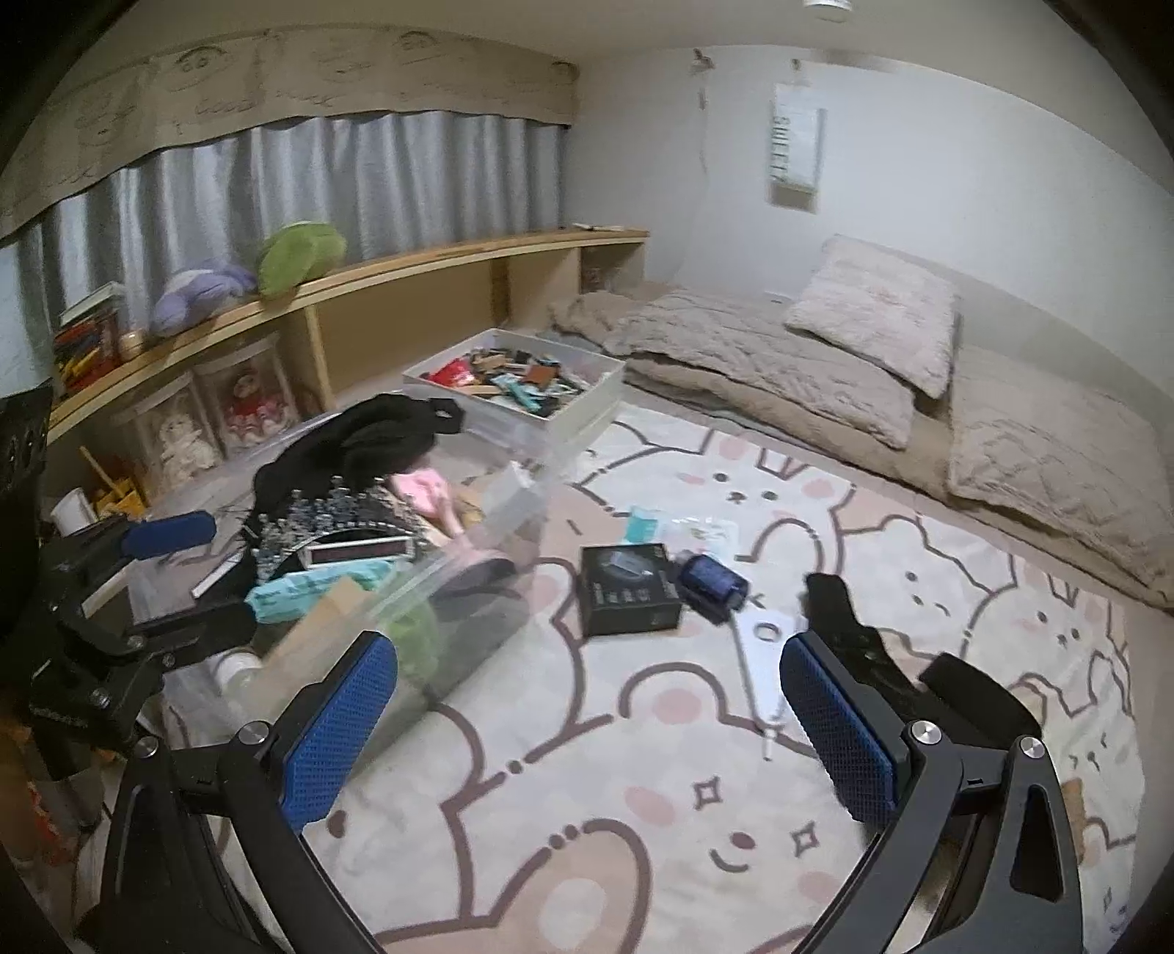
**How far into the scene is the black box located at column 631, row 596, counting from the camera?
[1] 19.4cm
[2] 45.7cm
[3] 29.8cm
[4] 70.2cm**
[2]

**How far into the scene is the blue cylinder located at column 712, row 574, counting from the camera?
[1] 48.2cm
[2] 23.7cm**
[1]

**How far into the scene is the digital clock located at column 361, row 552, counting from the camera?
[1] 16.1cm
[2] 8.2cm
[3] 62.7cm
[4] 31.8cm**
[4]

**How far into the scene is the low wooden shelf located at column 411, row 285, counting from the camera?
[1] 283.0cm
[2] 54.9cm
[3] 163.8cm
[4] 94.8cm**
[4]

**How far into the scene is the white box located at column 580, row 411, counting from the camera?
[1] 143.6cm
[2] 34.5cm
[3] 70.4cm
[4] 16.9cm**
[3]

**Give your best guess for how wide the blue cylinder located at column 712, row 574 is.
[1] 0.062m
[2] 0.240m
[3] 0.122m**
[1]

